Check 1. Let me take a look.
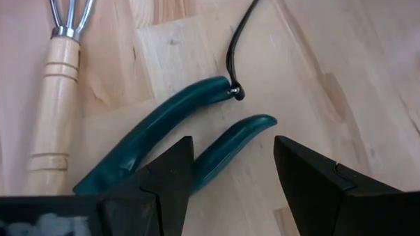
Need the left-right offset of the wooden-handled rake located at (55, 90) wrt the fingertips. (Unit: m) left: 0.097
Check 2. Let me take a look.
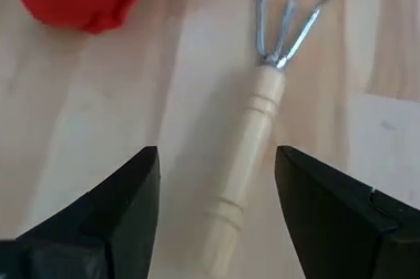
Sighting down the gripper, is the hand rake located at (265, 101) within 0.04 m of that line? yes
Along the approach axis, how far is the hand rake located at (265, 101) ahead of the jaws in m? 0.055
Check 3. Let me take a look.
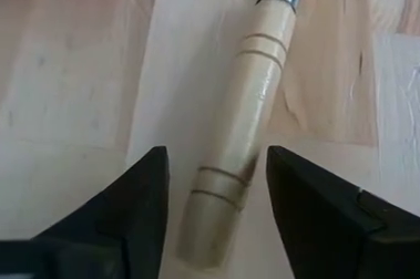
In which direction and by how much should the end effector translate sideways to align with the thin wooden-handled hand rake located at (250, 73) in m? right: 0.009
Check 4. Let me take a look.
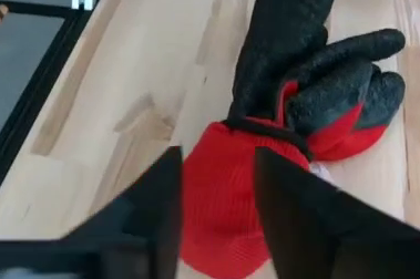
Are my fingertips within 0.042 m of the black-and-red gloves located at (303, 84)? no
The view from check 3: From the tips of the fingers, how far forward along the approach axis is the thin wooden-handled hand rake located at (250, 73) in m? 0.019
